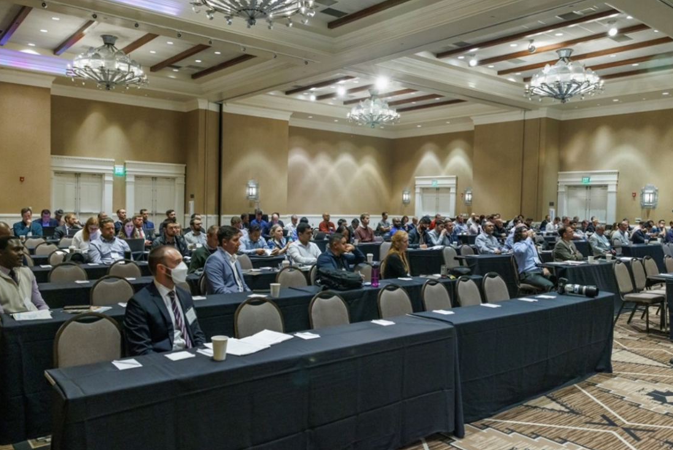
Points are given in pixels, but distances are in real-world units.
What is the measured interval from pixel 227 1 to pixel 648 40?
9684 mm

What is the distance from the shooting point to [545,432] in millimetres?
4060

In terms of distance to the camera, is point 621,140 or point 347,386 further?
point 621,140

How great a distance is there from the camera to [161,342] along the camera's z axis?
3496mm

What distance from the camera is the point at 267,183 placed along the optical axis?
747 inches

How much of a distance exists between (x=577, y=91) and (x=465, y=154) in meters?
9.84

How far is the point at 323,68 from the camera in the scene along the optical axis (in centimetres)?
1307

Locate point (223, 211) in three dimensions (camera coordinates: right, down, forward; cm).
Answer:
(-371, -44, 1791)

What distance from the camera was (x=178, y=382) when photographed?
2626 millimetres

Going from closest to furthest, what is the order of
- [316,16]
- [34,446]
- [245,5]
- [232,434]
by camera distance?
[232,434] < [34,446] < [245,5] < [316,16]

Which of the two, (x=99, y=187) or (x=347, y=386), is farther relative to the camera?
(x=99, y=187)

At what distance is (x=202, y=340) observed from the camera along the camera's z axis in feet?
12.2

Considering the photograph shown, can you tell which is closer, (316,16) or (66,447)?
(66,447)

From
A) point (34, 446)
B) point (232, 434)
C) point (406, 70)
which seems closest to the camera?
point (232, 434)

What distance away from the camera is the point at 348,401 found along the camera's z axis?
331 centimetres

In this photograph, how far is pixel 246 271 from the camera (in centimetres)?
727

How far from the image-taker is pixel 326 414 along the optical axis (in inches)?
126

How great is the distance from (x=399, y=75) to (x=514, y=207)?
7962 mm

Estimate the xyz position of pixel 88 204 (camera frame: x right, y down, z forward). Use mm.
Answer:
(-7575, -617, 16766)

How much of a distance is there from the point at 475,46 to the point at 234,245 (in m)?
9.29

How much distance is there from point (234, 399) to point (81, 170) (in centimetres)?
1548

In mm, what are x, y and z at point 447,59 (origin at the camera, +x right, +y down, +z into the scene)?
(2816, -4185, 13856)

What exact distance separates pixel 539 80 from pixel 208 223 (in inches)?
424
